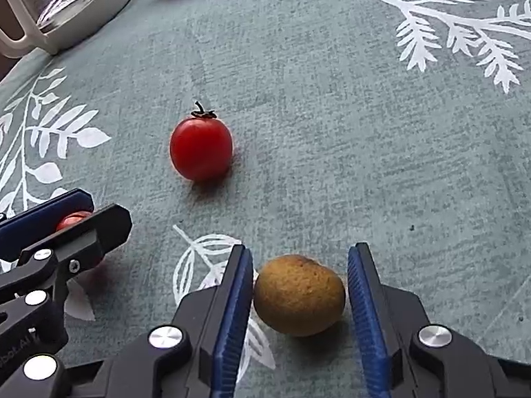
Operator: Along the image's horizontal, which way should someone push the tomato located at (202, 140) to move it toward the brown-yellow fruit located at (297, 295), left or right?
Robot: Right.
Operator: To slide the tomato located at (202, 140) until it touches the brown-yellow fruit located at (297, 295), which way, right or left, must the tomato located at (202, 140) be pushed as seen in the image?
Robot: Right.
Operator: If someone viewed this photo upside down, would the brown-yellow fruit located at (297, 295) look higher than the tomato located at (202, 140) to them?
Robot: Yes.
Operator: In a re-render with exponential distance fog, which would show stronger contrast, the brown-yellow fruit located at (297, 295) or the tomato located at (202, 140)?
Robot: The brown-yellow fruit.
